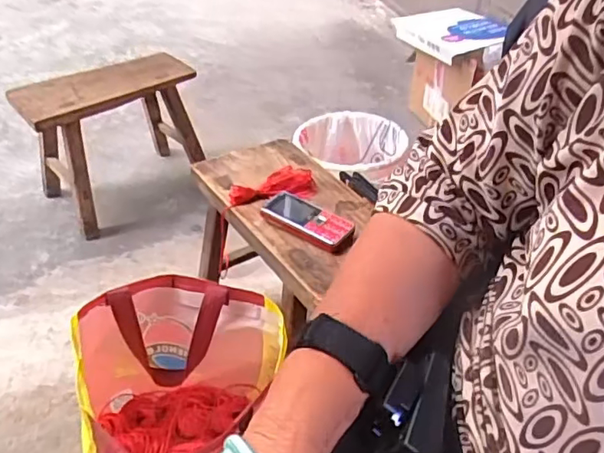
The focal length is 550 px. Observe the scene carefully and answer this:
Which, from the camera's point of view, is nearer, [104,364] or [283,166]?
[104,364]

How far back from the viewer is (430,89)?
1415 mm

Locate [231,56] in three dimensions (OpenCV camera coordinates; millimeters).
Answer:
(-211, -517, 1678)

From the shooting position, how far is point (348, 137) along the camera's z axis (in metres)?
1.145

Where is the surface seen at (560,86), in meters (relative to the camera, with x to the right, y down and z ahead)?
(0.133, -0.072, 0.274)

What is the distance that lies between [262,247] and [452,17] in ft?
2.887

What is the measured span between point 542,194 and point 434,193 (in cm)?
7.5

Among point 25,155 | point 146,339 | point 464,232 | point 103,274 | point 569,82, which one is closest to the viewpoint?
point 569,82

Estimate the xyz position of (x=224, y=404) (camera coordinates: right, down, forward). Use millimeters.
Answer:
(-110, 257, 818)

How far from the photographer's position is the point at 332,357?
0.311 metres

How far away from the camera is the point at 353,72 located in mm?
1628

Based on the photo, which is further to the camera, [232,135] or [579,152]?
[232,135]

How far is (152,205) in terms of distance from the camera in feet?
4.342

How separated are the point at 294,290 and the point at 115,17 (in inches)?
60.44

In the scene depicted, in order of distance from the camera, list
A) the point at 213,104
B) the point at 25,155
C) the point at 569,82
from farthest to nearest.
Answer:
the point at 213,104
the point at 25,155
the point at 569,82

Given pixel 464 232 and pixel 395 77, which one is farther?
pixel 395 77

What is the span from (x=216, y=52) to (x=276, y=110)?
0.287 metres

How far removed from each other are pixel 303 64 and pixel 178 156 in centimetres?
53.9

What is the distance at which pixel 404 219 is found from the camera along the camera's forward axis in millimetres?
362

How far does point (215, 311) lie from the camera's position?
70.4 centimetres

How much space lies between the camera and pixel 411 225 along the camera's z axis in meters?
0.360

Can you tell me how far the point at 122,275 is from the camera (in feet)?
3.674

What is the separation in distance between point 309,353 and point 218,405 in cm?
54.3
